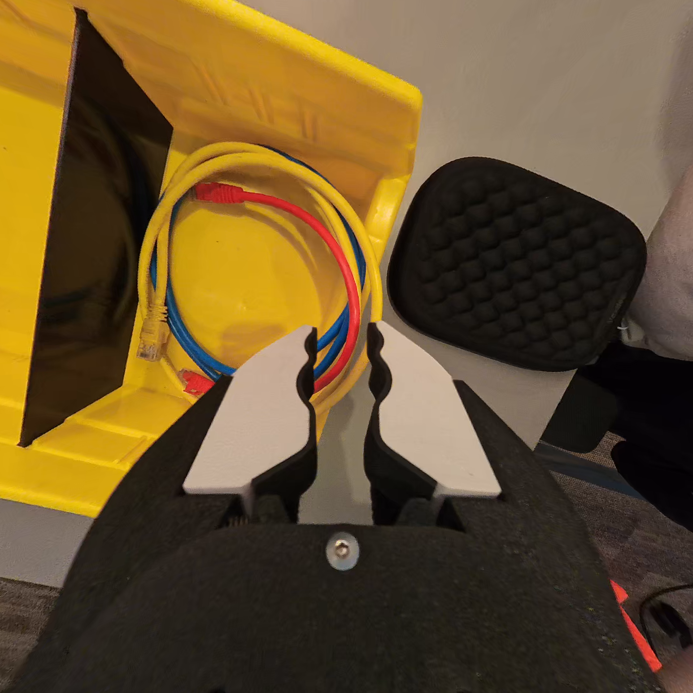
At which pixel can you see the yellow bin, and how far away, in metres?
[262, 75], 0.118 metres

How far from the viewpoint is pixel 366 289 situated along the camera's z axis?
0.16 meters

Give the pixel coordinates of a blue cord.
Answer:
[187,345]

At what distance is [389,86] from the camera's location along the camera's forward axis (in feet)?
0.35

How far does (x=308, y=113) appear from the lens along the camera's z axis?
0.13m

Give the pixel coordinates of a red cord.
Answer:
(318, 228)

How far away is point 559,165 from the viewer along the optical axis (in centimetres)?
21.2

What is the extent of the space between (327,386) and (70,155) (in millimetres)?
156

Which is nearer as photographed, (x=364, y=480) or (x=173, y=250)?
(x=173, y=250)

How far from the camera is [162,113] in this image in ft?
0.57

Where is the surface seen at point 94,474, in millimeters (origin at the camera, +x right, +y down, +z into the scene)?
(-129, 66, 149)

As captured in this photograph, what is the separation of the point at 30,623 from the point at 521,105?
6.869 feet

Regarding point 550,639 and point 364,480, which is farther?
point 364,480

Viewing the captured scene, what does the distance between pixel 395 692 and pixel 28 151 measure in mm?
307

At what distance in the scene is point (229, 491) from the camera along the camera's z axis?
0.203 ft

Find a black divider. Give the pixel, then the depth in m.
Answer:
(94,243), 0.155 m

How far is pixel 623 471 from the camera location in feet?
1.86

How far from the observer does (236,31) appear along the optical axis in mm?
103

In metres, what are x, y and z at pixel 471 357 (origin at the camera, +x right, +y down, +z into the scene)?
(0.103, 0.009, 0.239)

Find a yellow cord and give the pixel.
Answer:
(149, 240)

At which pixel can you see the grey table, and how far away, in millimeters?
[524,75], 197 millimeters

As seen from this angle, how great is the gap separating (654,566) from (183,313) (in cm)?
211.5

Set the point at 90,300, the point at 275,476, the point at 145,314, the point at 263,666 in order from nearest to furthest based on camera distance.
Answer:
the point at 263,666, the point at 275,476, the point at 90,300, the point at 145,314
